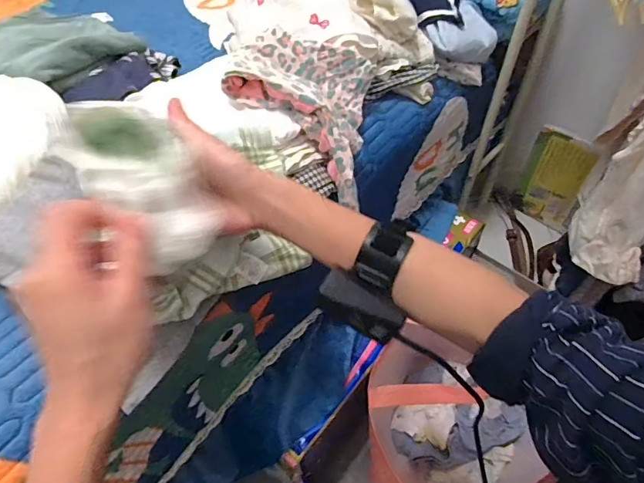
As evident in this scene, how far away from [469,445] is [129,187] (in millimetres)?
706

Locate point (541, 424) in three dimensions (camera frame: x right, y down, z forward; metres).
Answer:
(0.157, 0.131, 0.302)

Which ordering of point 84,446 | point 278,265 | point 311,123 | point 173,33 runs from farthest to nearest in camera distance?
point 173,33
point 311,123
point 278,265
point 84,446

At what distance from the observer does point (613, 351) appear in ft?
0.847

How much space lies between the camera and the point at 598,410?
245 mm

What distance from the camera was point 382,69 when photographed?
0.631m

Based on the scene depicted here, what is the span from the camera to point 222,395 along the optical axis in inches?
24.31

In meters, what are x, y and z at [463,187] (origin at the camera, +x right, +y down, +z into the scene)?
(0.305, -0.117, 0.931)

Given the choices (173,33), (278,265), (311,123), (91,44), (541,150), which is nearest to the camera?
(278,265)

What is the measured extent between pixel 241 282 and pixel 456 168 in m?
0.597

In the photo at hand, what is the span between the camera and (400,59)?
2.055 ft

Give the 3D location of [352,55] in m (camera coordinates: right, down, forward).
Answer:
(0.042, -0.243, 0.579)

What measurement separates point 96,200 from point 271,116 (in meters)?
0.288

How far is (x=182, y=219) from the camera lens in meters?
0.302

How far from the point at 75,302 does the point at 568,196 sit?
1.058m

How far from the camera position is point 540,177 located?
103.8cm

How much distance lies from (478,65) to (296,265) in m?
0.496

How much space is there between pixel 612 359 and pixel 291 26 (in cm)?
52.3

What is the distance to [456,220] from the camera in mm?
859

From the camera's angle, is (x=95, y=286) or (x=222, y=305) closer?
(x=95, y=286)

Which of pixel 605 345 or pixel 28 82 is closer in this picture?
pixel 605 345

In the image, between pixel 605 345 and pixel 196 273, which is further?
pixel 196 273

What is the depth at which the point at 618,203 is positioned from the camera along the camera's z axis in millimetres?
571
